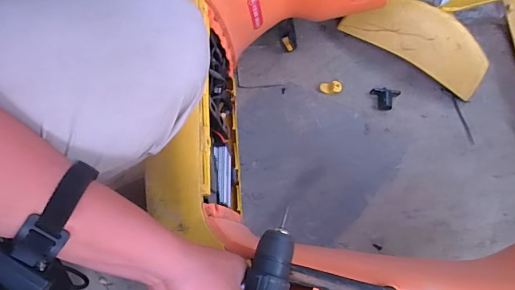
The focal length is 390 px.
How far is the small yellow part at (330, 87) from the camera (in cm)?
83.5
